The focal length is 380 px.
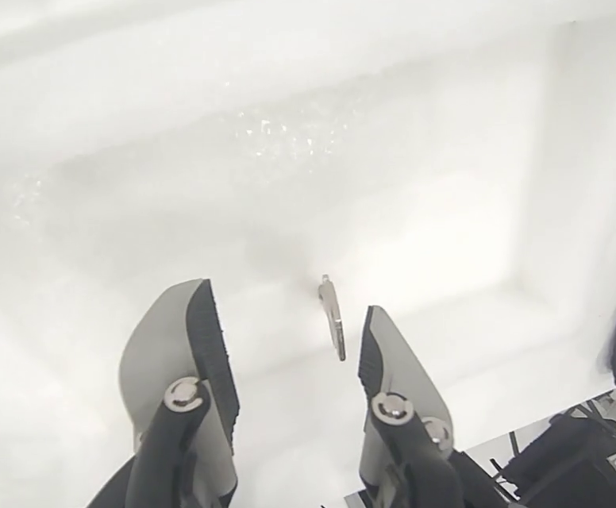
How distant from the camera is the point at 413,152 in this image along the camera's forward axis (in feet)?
0.472

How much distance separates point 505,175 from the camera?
6.41 inches

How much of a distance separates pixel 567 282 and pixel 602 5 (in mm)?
101

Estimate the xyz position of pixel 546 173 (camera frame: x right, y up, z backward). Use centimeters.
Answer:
(9.8, 3.3, -16.1)

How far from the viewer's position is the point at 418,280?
174mm

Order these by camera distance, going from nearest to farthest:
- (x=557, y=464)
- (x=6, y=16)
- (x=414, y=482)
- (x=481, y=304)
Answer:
(x=414, y=482) < (x=6, y=16) < (x=481, y=304) < (x=557, y=464)

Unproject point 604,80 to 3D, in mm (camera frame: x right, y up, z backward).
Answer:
(97, 57, -129)

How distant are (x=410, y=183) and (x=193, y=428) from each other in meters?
0.116

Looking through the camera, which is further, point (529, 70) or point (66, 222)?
point (529, 70)

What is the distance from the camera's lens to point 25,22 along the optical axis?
10.2cm

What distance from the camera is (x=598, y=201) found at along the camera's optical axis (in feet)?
0.469

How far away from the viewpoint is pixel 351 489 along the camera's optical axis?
28.8 centimetres

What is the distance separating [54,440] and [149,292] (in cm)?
11.0

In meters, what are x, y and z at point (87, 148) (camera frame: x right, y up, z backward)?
(-0.061, 0.029, -0.106)

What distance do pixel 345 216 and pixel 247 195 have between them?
0.127ft

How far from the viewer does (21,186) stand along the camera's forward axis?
10.6 centimetres

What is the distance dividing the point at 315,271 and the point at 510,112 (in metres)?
0.094

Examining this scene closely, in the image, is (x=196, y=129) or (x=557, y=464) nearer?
(x=196, y=129)

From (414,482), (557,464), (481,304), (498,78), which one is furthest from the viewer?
(557,464)

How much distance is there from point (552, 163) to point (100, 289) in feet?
0.585

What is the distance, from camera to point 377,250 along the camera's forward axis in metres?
0.159

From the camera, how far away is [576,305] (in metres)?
0.168

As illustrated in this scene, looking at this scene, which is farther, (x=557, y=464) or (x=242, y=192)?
(x=557, y=464)
